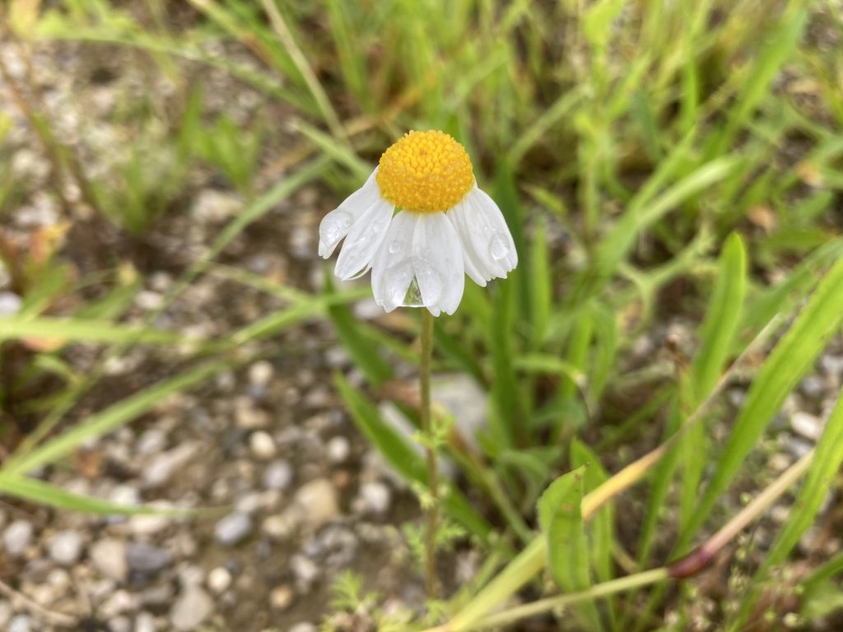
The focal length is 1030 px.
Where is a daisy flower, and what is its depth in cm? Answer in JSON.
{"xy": [420, 227], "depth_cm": 10.7}
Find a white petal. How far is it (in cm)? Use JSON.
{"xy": [438, 263], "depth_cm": 10.6}
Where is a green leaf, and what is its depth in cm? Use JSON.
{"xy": [112, 418], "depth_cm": 16.9}
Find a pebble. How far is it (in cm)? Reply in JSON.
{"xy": [168, 463], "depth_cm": 18.3}
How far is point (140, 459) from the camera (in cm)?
18.4
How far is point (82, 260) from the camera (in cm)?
21.2
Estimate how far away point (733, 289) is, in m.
0.147
